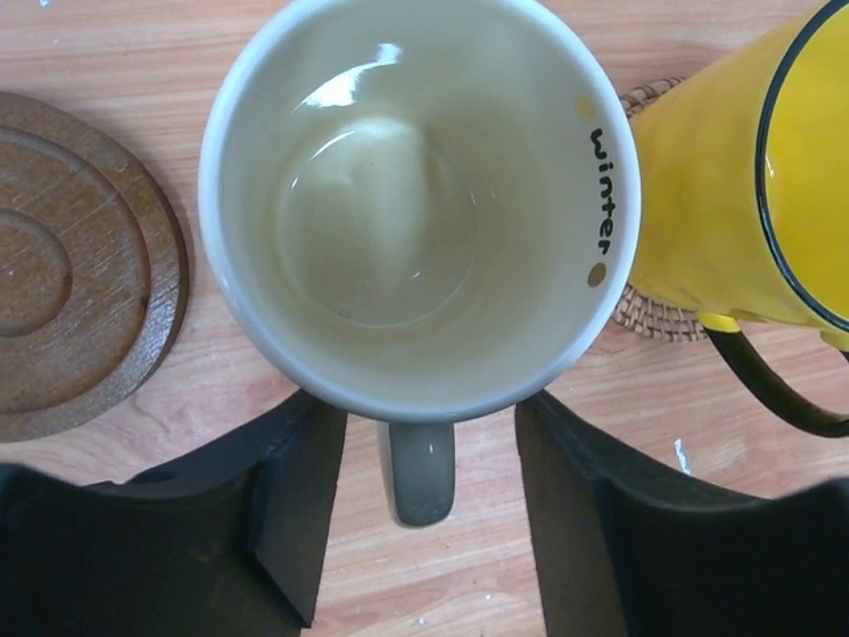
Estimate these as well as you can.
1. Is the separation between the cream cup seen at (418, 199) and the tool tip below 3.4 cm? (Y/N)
N.
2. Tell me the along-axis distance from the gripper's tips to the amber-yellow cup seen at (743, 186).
Around 2.4 cm.
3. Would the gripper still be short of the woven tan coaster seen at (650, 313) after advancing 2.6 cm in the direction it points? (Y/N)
Y.
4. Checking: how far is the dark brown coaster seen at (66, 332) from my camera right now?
Around 16.7 cm.
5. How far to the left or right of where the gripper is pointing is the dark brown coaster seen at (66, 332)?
11.9 cm left.
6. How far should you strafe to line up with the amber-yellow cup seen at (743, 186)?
7.5 cm right.
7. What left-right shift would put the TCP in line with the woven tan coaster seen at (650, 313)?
8.9 cm right.
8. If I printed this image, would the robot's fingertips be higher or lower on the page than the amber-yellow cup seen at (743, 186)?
Lower.
